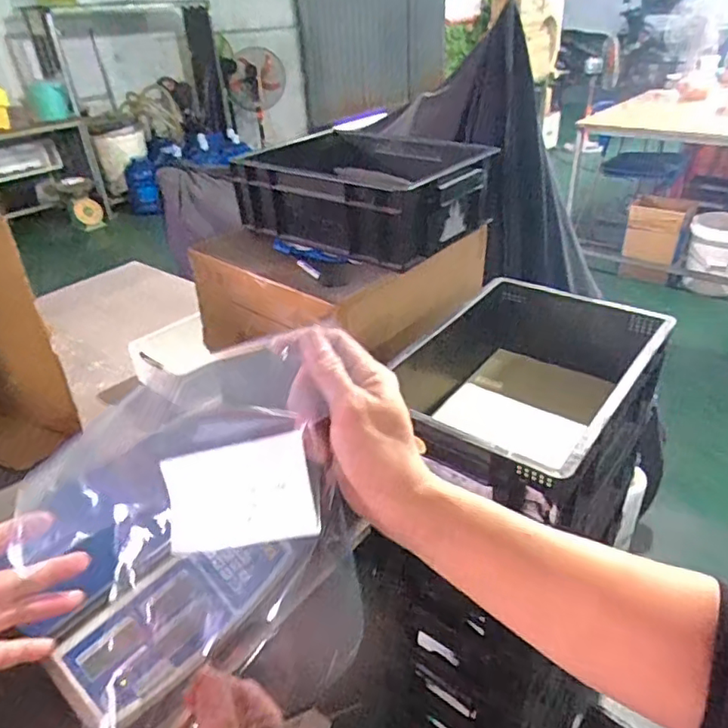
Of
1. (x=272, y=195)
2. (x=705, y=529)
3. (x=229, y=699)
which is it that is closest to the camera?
(x=229, y=699)

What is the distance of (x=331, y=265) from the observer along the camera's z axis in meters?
0.821

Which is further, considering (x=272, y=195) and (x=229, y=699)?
(x=272, y=195)

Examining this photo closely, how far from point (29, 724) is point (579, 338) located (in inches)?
31.80

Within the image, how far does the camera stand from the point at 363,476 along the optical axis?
12.68 inches

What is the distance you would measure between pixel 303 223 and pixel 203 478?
1.807ft

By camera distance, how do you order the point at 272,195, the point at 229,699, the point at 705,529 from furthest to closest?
1. the point at 705,529
2. the point at 272,195
3. the point at 229,699

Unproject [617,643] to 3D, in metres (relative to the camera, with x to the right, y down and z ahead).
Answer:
(0.134, 0.148, 0.300)

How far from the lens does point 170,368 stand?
1037 millimetres

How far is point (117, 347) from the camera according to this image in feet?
4.670

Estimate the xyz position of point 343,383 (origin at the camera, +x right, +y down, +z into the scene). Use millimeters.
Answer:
(-12, 11, 330)

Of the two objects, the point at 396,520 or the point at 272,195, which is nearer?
the point at 396,520

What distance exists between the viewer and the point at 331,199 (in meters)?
0.772

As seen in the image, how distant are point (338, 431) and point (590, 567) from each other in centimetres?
15.9

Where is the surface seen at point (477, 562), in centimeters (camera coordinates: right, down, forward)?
(6.4, 11.1, 31.8)

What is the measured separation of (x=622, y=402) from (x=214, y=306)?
23.48 inches

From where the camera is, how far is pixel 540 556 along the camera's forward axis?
314mm

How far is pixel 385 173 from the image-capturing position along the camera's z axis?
976 millimetres

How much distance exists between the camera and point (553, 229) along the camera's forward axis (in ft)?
4.007

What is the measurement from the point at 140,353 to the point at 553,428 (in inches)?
30.49

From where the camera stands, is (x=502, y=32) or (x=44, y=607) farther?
(x=502, y=32)

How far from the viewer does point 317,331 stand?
34.3 centimetres

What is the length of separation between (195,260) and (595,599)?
734 mm
